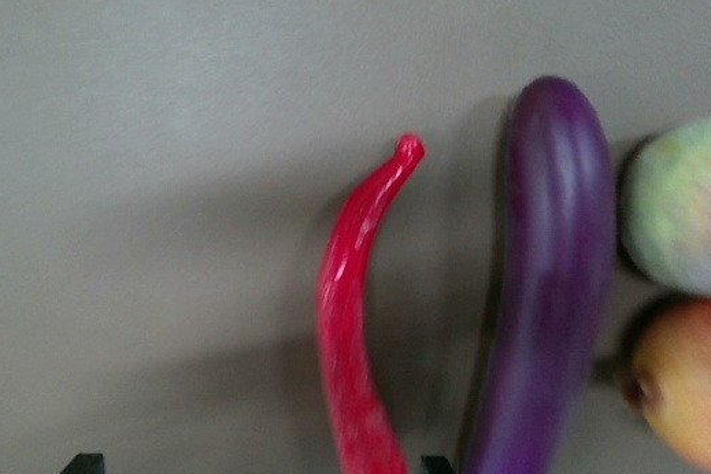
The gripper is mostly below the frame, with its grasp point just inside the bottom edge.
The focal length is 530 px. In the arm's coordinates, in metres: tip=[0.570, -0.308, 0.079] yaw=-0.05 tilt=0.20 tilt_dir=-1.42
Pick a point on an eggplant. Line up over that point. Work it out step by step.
Eggplant: at (547, 302)
Where the gripper would land: (267, 354)
Error right in the picture ≈ 0.111 m
Error up in the picture ≈ 0.033 m
Picture right, in the arm's axes = (cos(yaw), sin(yaw)) = (cos(-0.05), sin(-0.05)) = (0.999, -0.050)
Picture up, in the arm's axes = (-sin(yaw), cos(yaw)) = (0.050, 0.999)
Move = error right * picture right + error up * picture up = 0.111 * (0.999, -0.050) + 0.033 * (0.050, 0.999) = (0.113, 0.027) m
Target = tip + move = (0.570, -0.308) + (0.113, 0.027) = (0.683, -0.281) m
Length of the move = sqrt(0.113^2 + 0.027^2) = 0.116 m
Already lined up (within 0.02 m)? 0.116 >= 0.02, so no
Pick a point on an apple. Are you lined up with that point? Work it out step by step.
Apple: at (691, 388)
Where the gripper would land: (267, 354)
Error right in the picture ≈ 0.167 m
Error up in the picture ≈ -0.002 m
Picture right, in the arm's axes = (cos(yaw), sin(yaw)) = (cos(-0.05), sin(-0.05)) = (0.999, -0.050)
Picture up, in the arm's axes = (-sin(yaw), cos(yaw)) = (0.050, 0.999)
Move = error right * picture right + error up * picture up = 0.167 * (0.999, -0.050) + (-0.002) * (0.050, 0.999) = (0.167, -0.010) m
Target = tip + move = (0.570, -0.308) + (0.167, -0.010) = (0.737, -0.318) m
Length of the move = sqrt(0.167^2 + (-0.010)^2) = 0.167 m
Lined up (within 0.02 m)? 0.167 >= 0.02, so no
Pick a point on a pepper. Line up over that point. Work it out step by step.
Pepper: at (359, 329)
Where the gripper would land: (267, 354)
Error right in the picture ≈ 0.039 m
Error up in the picture ≈ 0.017 m
Picture right, in the arm's axes = (cos(yaw), sin(yaw)) = (cos(-0.05), sin(-0.05)) = (0.999, -0.050)
Picture up, in the arm's axes = (-sin(yaw), cos(yaw)) = (0.050, 0.999)
Move = error right * picture right + error up * picture up = 0.039 * (0.999, -0.050) + 0.017 * (0.050, 0.999) = (0.040, 0.015) m
Target = tip + move = (0.570, -0.308) + (0.040, 0.015) = (0.610, -0.293) m
Length of the move = sqrt(0.040^2 + 0.015^2) = 0.043 m
Already lined up (within 0.02 m)? 0.043 >= 0.02, so no
